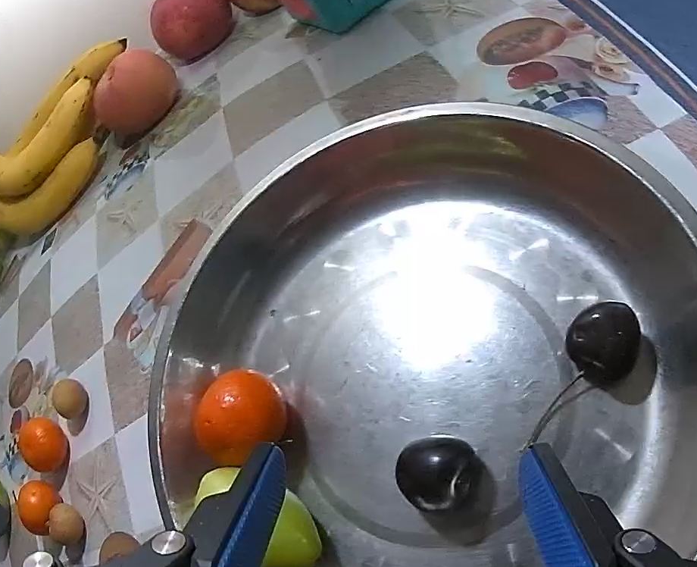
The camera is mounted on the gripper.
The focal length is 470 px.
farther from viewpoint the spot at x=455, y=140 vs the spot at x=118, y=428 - The spot at x=118, y=428
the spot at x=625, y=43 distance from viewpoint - 194 mm
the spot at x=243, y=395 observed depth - 172 mm
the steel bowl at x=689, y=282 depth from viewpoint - 123 mm
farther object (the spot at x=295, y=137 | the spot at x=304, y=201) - The spot at x=295, y=137
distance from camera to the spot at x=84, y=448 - 253 mm
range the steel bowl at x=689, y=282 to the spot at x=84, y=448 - 331 mm
